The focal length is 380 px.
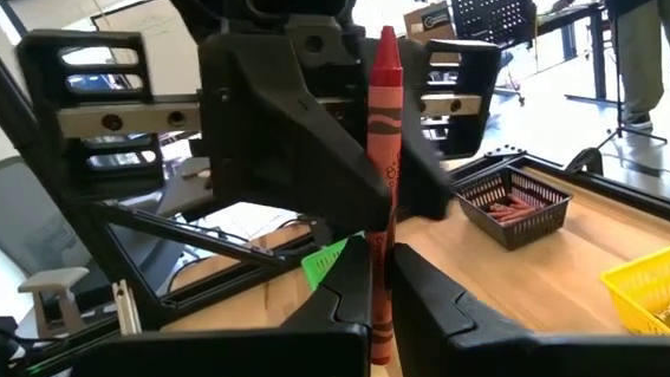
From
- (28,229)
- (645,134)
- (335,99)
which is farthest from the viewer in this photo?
(645,134)

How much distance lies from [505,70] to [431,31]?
1.66 m

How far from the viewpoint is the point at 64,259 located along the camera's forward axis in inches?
69.68

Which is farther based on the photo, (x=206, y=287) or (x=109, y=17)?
(x=109, y=17)

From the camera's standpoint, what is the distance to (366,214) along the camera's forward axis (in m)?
0.09

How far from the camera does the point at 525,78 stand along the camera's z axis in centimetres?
359.2

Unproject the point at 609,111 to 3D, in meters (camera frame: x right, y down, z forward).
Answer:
(2.078, -0.582, 2.793)

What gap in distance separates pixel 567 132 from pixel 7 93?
3.07 meters

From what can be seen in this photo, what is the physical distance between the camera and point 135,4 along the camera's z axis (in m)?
2.92

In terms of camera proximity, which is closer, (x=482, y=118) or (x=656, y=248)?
(x=482, y=118)

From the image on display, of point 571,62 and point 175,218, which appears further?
point 571,62

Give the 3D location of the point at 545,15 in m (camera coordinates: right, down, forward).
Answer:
(1.351, -1.108, 2.393)

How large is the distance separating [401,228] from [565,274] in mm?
282

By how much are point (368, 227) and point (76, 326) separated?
1.79 metres

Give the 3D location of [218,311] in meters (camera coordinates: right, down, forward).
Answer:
(-0.195, 0.206, 0.647)

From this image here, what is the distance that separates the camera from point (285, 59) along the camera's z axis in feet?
0.42

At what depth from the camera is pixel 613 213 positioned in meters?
0.52

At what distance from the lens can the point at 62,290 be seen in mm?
1443

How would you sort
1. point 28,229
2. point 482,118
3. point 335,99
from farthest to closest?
1. point 28,229
2. point 482,118
3. point 335,99

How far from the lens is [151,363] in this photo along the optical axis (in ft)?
0.12

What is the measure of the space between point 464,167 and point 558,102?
124.53 inches

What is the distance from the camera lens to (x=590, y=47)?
295.0 cm

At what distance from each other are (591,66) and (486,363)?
374.8 centimetres
